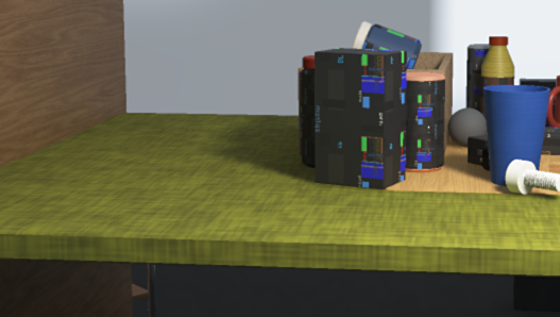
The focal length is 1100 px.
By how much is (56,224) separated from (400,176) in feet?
1.38

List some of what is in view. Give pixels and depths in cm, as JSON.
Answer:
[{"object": "ball", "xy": [467, 126], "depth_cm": 153.9}]

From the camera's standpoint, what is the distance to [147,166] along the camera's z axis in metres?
1.45

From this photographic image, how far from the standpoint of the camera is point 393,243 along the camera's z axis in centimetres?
104.6

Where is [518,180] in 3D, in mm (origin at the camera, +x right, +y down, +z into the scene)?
(271, 25, 1236)

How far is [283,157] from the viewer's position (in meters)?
1.50

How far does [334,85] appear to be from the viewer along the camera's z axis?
50.89 inches

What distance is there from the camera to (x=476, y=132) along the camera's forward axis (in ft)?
5.05

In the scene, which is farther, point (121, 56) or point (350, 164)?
point (121, 56)

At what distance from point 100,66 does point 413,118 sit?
0.67 m

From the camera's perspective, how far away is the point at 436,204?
1.21 m

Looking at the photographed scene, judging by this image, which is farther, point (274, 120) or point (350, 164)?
point (274, 120)

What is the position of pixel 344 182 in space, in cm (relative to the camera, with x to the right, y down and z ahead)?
(7.7, 2.9, 130.6)

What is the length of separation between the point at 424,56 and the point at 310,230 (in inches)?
28.37

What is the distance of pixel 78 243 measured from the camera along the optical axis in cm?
109.7

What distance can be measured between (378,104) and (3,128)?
0.51 meters

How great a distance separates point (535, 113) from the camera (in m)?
1.27
